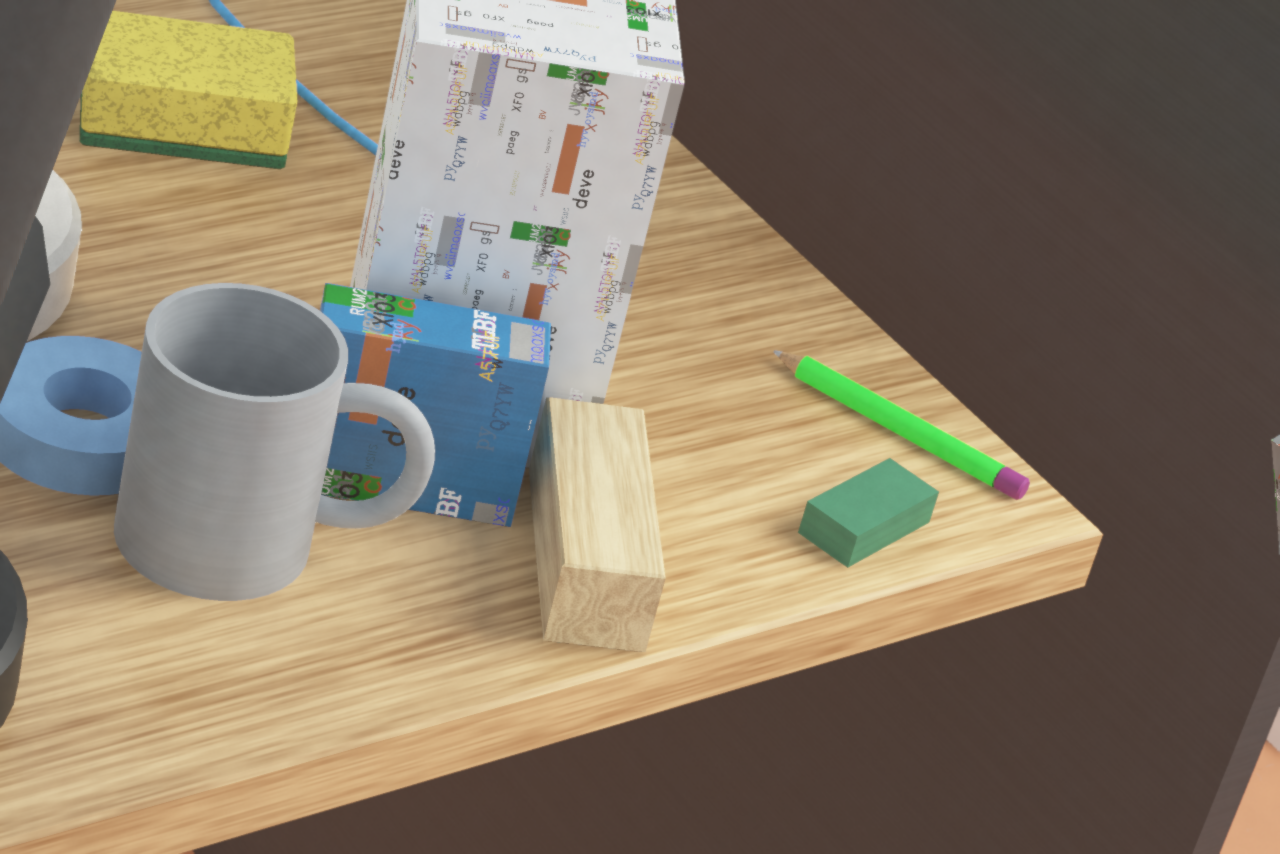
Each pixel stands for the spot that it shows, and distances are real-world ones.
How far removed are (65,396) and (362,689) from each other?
0.584ft

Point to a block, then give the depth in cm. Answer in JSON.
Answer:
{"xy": [595, 526], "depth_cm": 128.5}

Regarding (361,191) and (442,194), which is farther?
(361,191)

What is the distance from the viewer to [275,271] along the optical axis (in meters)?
1.438

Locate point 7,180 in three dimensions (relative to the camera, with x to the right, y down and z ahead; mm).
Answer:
(-183, -71, 1047)

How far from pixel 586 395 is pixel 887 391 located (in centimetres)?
16.5

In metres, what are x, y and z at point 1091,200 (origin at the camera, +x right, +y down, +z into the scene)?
(0.196, -0.098, 1.567)

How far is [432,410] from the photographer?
1.303m

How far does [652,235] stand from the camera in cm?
152.0

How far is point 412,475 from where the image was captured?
126.9cm

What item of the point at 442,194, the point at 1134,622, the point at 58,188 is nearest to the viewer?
the point at 442,194

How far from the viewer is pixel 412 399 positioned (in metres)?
1.300

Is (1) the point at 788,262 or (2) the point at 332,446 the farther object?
(1) the point at 788,262

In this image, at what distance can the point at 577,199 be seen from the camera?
129.6 centimetres

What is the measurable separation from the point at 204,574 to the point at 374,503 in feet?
0.218

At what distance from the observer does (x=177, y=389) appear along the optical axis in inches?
48.02

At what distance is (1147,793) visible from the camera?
161.2cm

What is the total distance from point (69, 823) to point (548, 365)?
0.821 ft
